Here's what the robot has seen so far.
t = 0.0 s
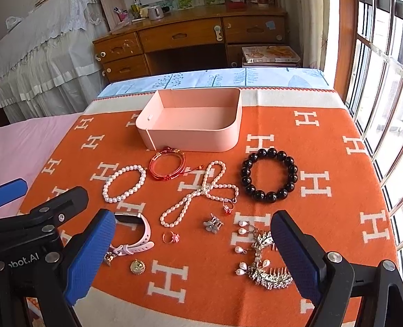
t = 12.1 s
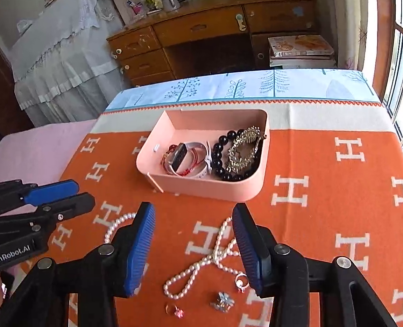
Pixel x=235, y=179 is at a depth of 28 centimeters.
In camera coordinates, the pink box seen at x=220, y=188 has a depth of 25 centimeters.
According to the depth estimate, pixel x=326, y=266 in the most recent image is 7 centimeters from the camera.
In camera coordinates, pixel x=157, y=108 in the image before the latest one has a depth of 43 centimeters.
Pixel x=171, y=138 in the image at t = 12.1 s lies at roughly 38 centimeters from the camera.
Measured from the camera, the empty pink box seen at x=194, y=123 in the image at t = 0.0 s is 40 centimeters away.
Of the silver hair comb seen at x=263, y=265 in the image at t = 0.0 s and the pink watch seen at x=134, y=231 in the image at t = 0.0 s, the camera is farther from the pink watch.
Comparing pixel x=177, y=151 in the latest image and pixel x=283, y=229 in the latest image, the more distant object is pixel x=177, y=151 in the latest image.
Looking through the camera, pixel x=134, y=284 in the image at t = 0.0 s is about 22 centimeters away.
